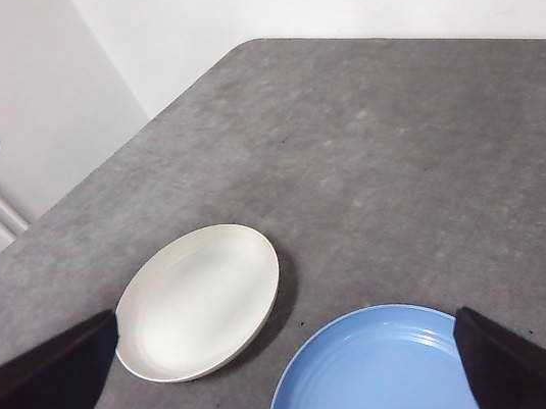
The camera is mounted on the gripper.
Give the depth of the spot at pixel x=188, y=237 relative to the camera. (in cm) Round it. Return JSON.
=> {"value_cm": 59}
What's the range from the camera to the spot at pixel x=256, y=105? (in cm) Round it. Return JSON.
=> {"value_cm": 80}
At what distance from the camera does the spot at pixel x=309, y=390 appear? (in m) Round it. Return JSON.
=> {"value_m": 0.39}
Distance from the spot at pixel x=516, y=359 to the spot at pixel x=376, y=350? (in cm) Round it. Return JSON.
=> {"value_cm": 33}
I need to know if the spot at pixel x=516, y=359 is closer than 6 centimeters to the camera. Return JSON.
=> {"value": false}
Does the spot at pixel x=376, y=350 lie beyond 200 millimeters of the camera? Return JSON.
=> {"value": true}
